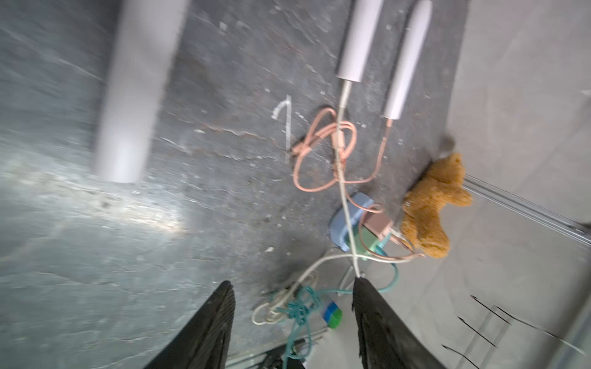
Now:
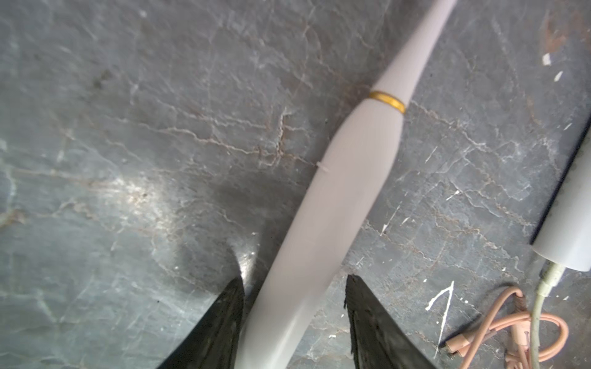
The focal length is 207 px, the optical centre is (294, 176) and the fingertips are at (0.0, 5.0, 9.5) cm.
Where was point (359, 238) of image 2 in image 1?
[199, 30]
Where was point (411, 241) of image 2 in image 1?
[249, 47]
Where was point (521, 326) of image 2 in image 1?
[334, 135]
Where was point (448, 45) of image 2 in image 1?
out of view
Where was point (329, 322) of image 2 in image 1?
[193, 116]
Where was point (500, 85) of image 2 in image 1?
out of view
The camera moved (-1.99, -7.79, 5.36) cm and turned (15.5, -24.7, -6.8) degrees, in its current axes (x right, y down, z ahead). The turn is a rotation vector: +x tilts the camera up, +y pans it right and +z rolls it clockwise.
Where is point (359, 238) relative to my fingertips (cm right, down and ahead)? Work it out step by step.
Match in image 1: (199, 30)
Lens distortion: small, but non-square pixels can throw off triangulation
Depth by eye ≈ 10.5 cm
Right of the camera ≈ 3.3 cm
Down from the camera ≈ 2.9 cm
Offset = (right, down, depth) - fingertips = (3.3, 2.9, 10.5) - (0.0, 5.0, 9.5) = (3.3, -2.1, 1.0) cm
If I closed now, would that point be between the fingertips? no
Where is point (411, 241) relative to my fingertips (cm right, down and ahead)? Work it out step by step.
Match in image 1: (249, 47)
Lens distortion: small, but non-square pixels can throw off triangulation
Depth by eye ≈ 11.5 cm
Right of the camera ≈ 6.5 cm
Down from the camera ≈ 3.4 cm
Offset = (right, down, depth) - fingertips = (6.5, 3.4, 11.5) - (0.0, 5.0, 9.5) = (6.5, -1.6, 2.0) cm
If I closed now, would that point be between the fingertips? no
